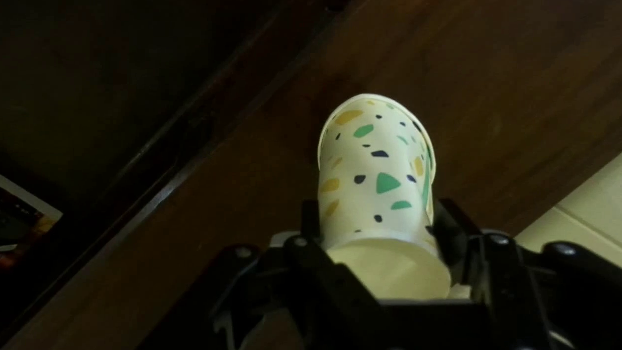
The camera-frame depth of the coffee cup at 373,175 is 0.17 meters.
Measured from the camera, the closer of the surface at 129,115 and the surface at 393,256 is the surface at 393,256.
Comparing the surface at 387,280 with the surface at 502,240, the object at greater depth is the surface at 387,280.
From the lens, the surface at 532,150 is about 0.32 meters away.
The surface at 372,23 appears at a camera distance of 0.25 meters.
